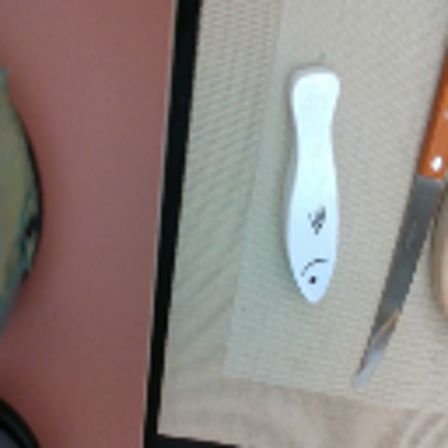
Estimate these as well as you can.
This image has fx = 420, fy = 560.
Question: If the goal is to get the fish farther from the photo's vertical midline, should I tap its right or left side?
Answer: left

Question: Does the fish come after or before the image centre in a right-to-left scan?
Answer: before

